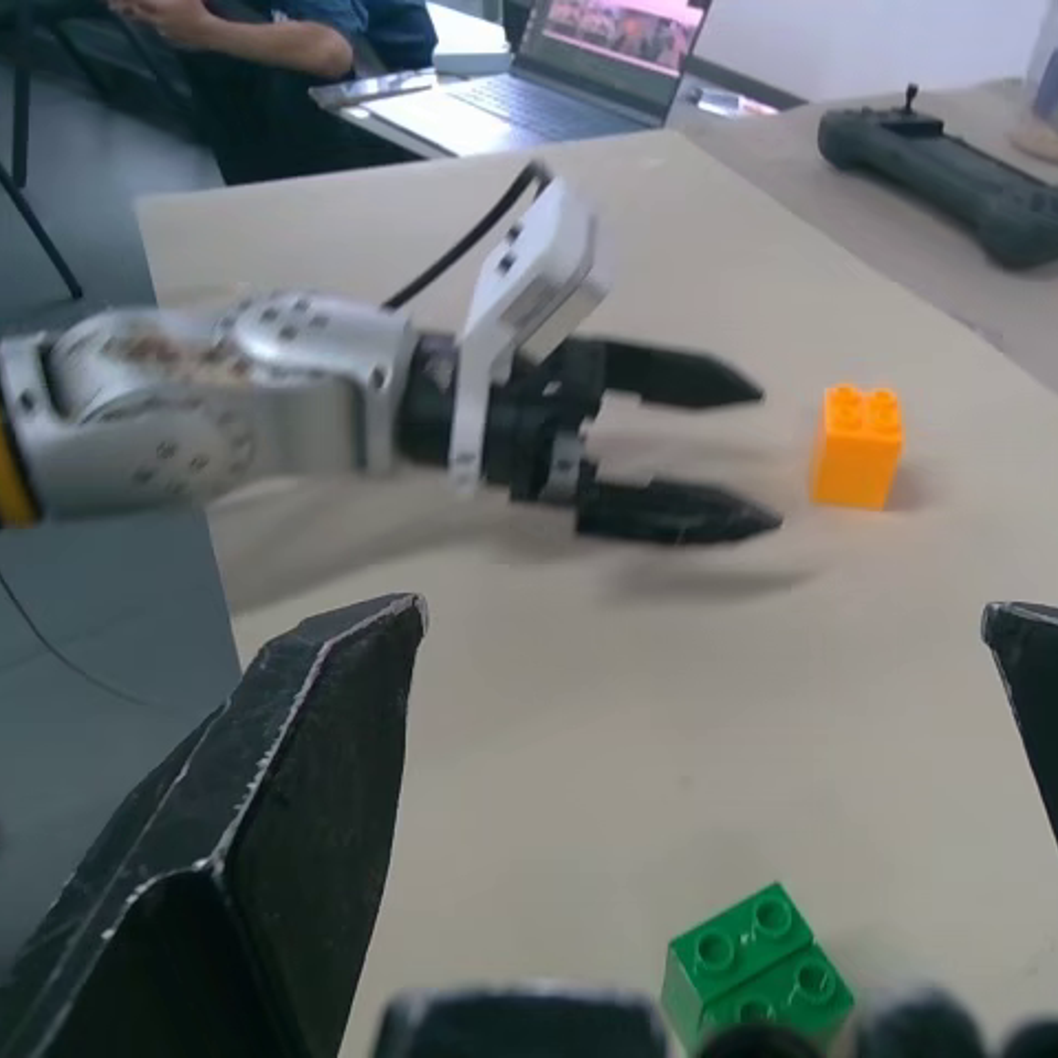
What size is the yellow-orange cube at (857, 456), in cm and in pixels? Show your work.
True size ≈ 4.6 cm
Opposite edges: (852, 505), (865, 393)
Apparent size = sqrt((865 - 852)^2 + (505 - 393)^2) = 113 px
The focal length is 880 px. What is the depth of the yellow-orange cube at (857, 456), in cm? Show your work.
Depth = focal length * true size / apparent size = 880 * 4.6 / 113 = 35.8 cm
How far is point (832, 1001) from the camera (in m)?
0.19
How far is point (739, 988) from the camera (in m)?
0.19
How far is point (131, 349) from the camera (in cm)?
26.9
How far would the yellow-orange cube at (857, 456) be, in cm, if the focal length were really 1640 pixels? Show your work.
Depth = focal length * true size / apparent size = 1640 * 4.6 / 113 = 66.8 cm
